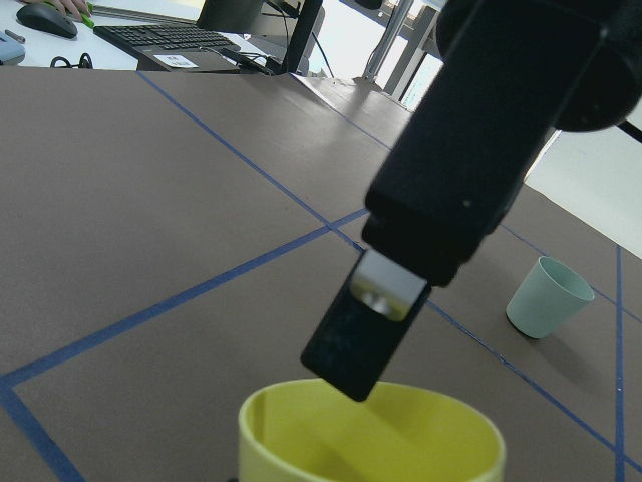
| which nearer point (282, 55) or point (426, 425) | Point (426, 425). |
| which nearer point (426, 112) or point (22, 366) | Point (426, 112). |
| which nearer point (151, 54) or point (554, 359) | Point (554, 359). |
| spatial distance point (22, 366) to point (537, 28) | 12.9 inches. |
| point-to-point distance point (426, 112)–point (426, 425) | 4.7 inches. |
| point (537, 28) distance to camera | 4.5 inches. |
